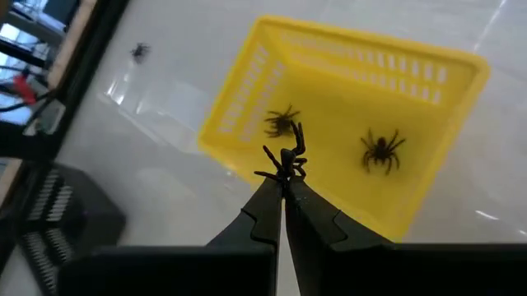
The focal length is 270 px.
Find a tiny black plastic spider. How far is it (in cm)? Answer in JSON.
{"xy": [281, 122], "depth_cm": 23.5}
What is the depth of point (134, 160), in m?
0.34
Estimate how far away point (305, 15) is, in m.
0.25
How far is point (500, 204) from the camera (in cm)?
15.7
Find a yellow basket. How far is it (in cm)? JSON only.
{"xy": [363, 80], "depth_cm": 20.1}
